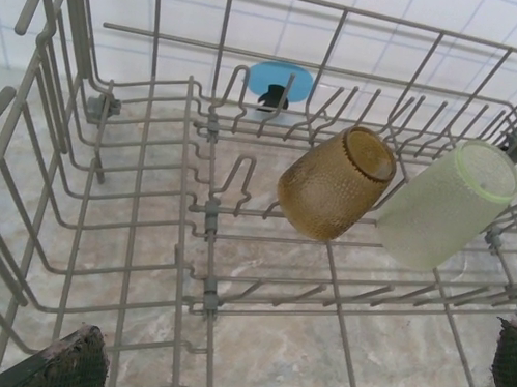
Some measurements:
Query: Right or left? Which way must the rack located at (156,177) be moved for it to appear horizontally centred in the photo?
Result: Right
Query: Horizontal position check: is the amber cup right or left of the rack located at (156,177) in the image?
Result: Right
